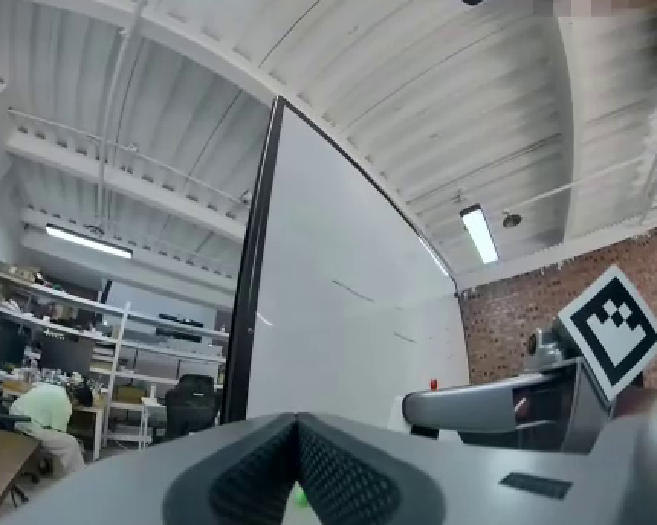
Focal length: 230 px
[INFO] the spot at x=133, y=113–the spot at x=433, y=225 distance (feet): 12.1
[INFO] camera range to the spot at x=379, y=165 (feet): 7.6
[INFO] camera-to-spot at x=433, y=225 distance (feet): 10.5
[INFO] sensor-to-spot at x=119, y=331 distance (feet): 8.4
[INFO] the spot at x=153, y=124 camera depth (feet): 5.4
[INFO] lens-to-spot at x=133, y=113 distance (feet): 4.9
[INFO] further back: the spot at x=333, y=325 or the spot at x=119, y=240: spot at x=119, y=240
